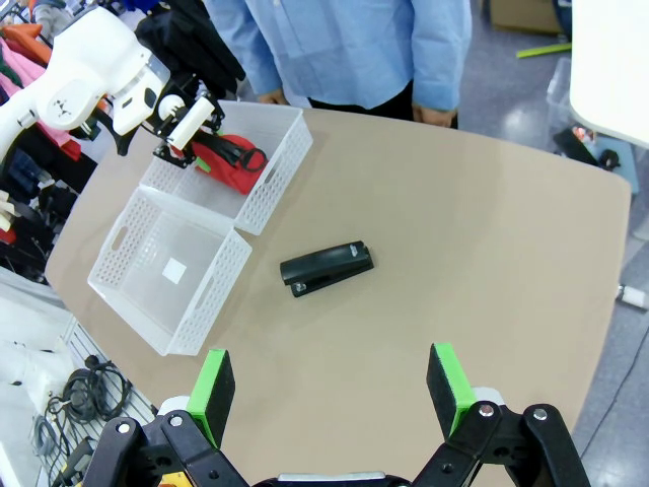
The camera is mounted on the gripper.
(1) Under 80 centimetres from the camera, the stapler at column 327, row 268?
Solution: Yes
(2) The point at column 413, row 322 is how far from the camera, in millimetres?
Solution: 440 millimetres
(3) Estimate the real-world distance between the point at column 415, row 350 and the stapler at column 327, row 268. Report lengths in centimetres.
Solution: 15.0 centimetres
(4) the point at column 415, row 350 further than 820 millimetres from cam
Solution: No
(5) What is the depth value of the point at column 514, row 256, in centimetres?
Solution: 42.1 centimetres
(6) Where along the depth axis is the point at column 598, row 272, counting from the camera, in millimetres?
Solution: 369 millimetres
